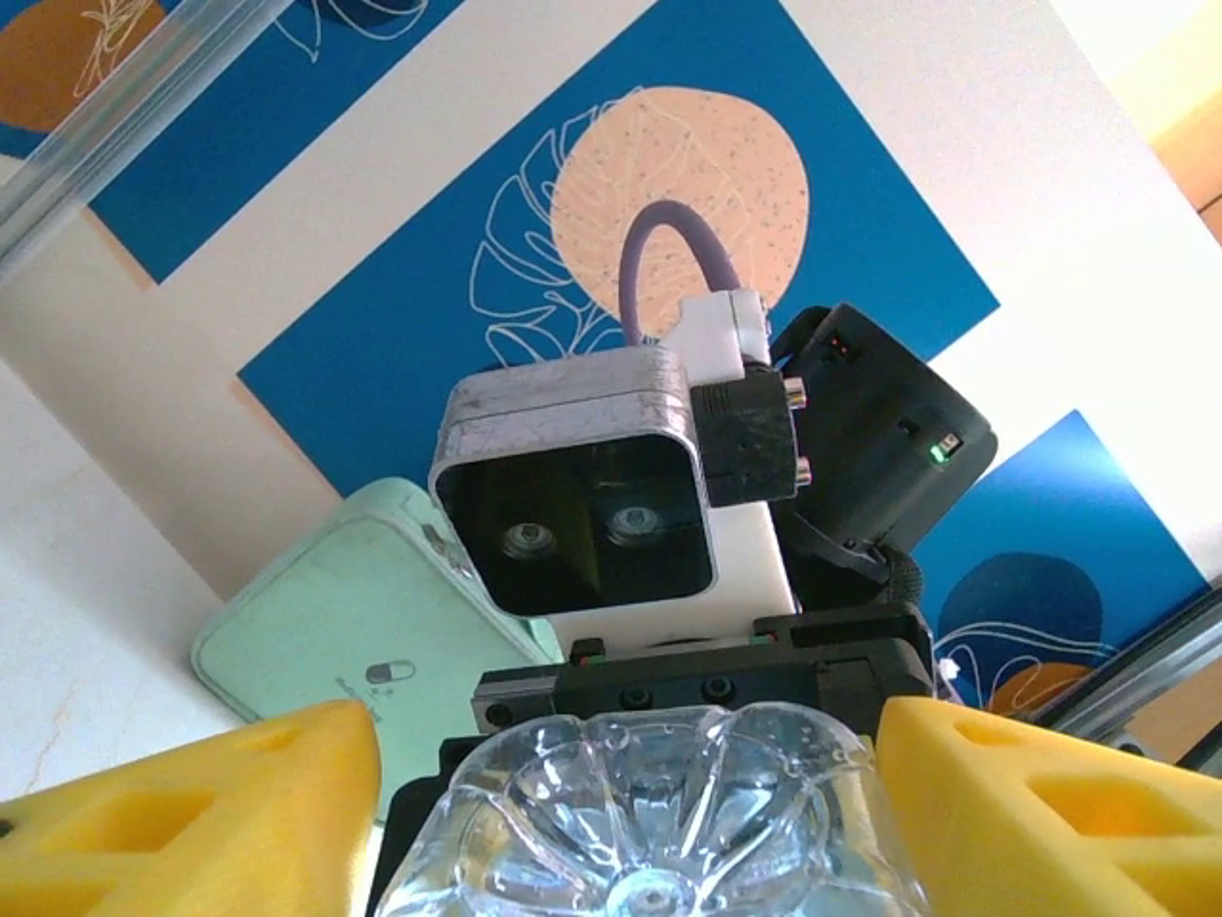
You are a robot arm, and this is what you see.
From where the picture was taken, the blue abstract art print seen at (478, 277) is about 0.715 metres away.
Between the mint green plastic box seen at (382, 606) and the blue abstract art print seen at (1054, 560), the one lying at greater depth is the blue abstract art print.
